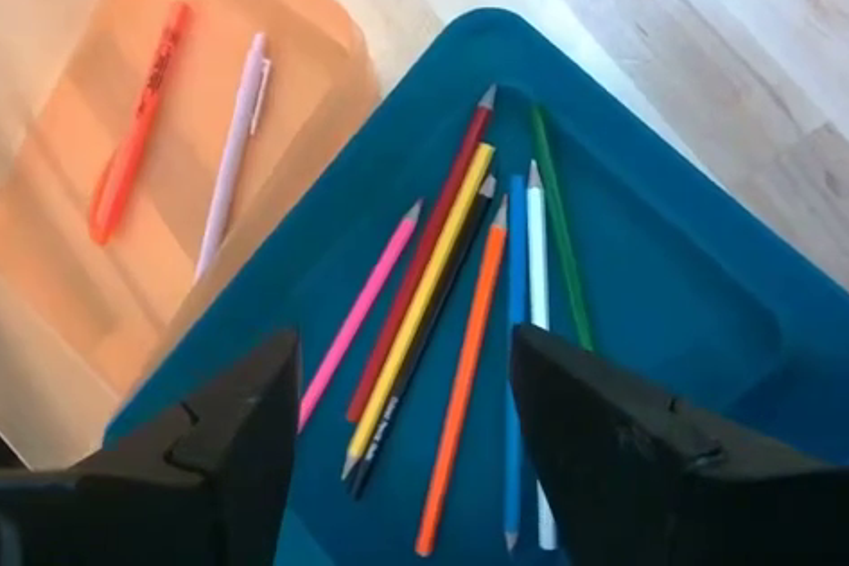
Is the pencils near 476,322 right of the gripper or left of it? right
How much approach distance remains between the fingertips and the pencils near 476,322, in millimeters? 137
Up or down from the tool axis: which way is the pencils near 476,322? down
